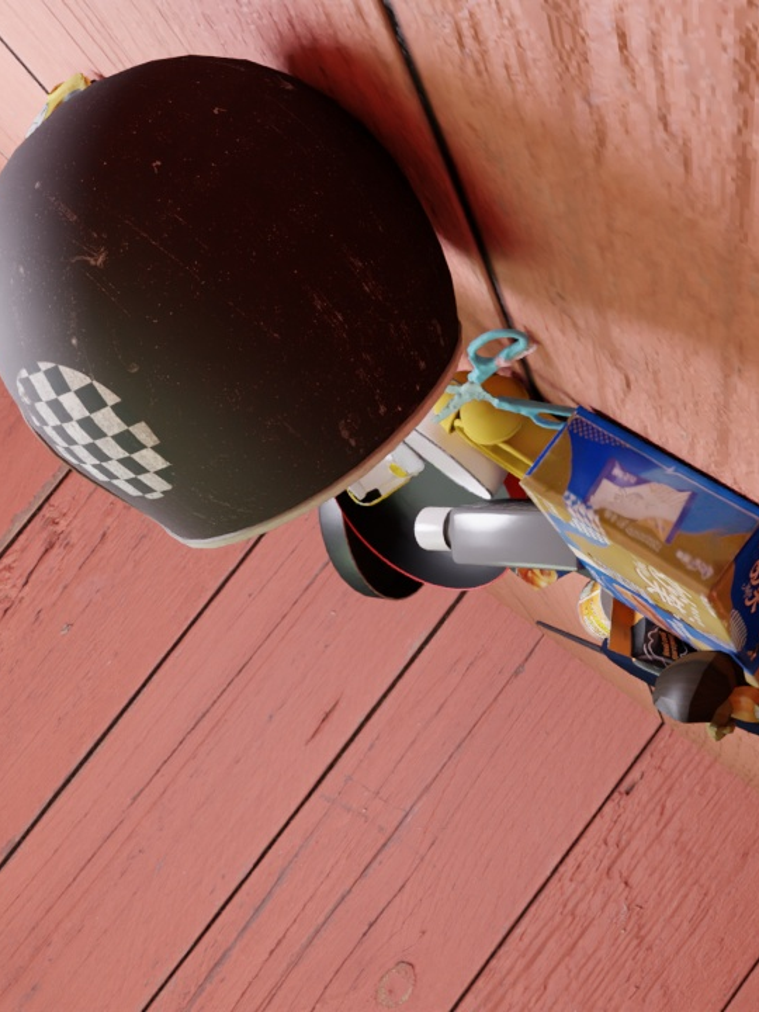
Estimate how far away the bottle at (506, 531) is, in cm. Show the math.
Edges: (414, 537), (569, 547)
Actual size ≈ 12.5 cm
Size in pixels = √((569 − 414)² + (547 − 537)²) = 155 px
Focal length ≈ 1290 px
Distance = focal length × actual size ÷ size in pixels = 1290 × 12.5 ÷ 155 = 104.0 cm
